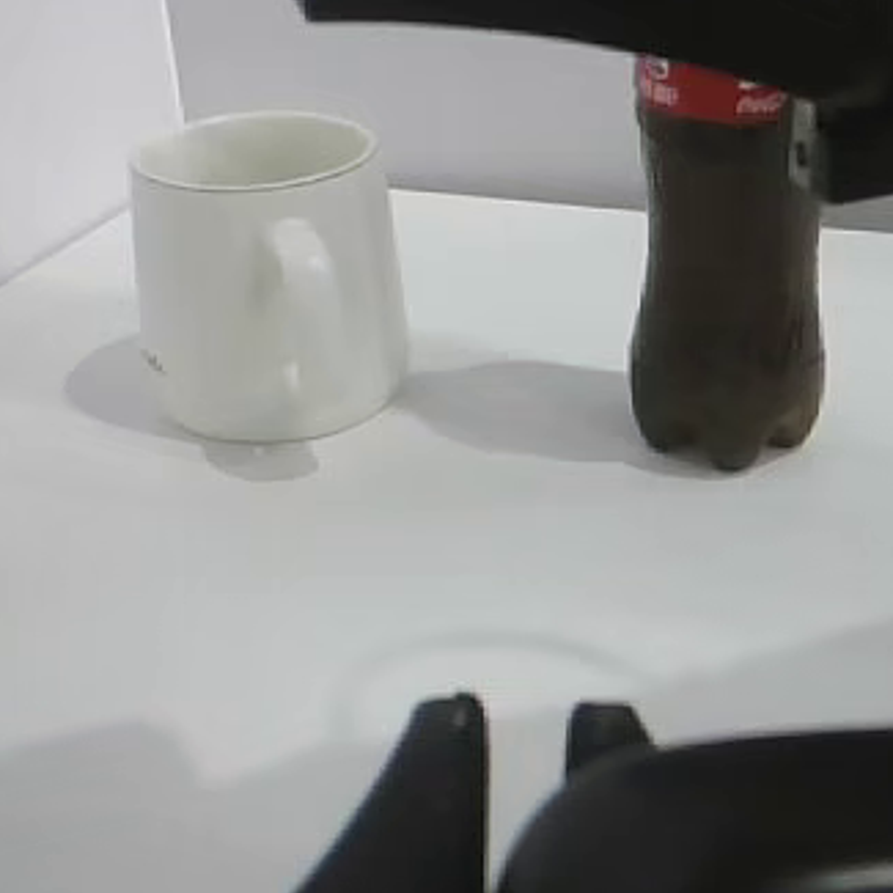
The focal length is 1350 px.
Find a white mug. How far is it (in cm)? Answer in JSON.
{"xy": [262, 218], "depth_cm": 41.0}
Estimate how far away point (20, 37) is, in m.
0.571
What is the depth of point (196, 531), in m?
0.402
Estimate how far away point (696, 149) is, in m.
0.377
